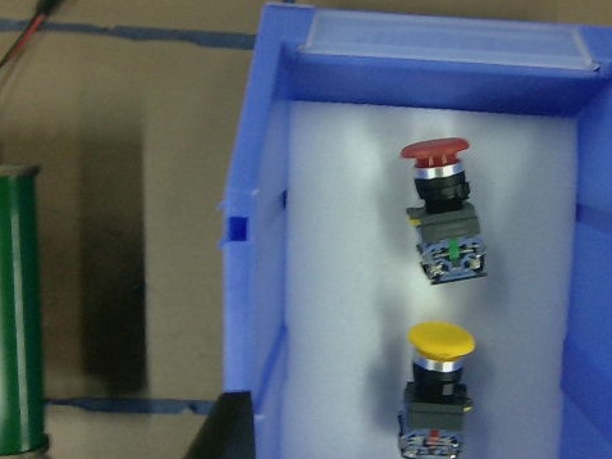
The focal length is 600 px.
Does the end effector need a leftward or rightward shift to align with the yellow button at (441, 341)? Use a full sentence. To center on the yellow button at (441, 341), the arm must translate right.
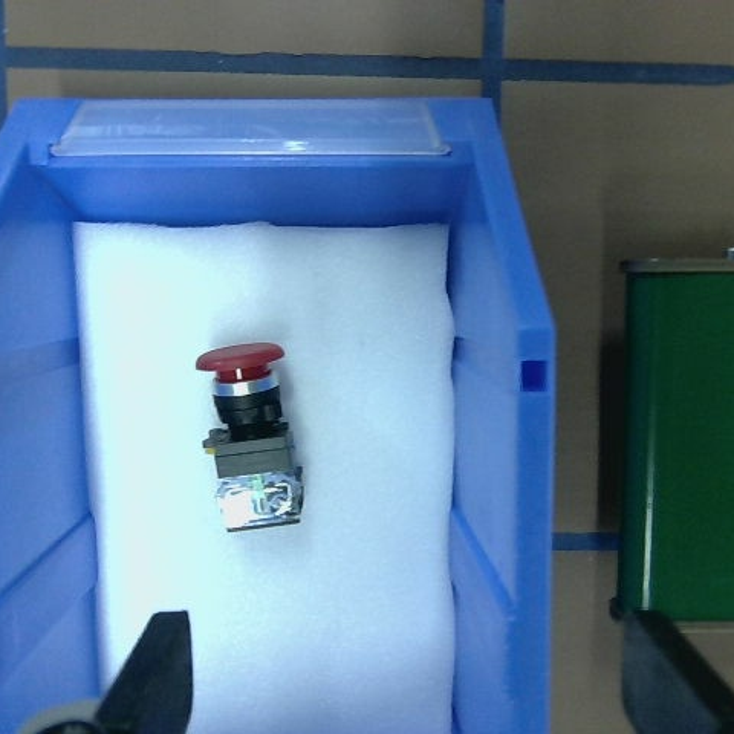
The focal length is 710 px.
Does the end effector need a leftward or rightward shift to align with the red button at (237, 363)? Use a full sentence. To center on the red button at (237, 363), the arm must translate left.
